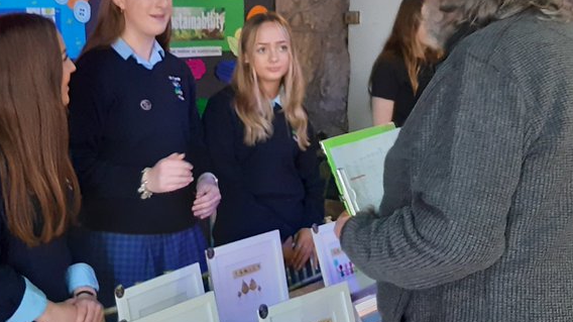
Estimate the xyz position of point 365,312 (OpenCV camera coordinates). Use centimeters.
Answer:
(17, 32, 191)

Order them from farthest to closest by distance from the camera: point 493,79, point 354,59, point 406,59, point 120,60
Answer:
point 354,59, point 406,59, point 120,60, point 493,79

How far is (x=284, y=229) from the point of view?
279cm

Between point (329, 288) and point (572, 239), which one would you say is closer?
point (572, 239)

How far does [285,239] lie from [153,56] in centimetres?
72

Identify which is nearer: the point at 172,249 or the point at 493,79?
the point at 493,79

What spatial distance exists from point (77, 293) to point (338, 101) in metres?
3.26

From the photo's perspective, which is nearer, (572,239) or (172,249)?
(572,239)

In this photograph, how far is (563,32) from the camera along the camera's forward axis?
1286 millimetres

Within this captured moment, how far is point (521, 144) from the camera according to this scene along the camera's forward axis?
1.22 metres

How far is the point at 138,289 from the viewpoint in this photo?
168cm

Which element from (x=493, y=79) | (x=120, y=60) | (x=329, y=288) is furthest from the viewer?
(x=120, y=60)

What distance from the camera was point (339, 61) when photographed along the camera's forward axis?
17.0 feet

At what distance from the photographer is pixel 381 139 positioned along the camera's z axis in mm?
1992

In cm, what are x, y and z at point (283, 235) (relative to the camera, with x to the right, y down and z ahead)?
(-1, 23, 279)

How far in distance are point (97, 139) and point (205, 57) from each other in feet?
4.08

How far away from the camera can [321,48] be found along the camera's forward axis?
16.5 feet

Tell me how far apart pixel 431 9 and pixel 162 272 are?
1.40m

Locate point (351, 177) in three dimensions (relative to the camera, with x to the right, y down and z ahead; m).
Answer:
(0.14, 0.03, 1.87)

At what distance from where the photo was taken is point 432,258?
1229mm

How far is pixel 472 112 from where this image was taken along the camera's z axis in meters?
1.22

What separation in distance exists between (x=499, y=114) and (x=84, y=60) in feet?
5.00

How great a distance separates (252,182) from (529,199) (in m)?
1.56
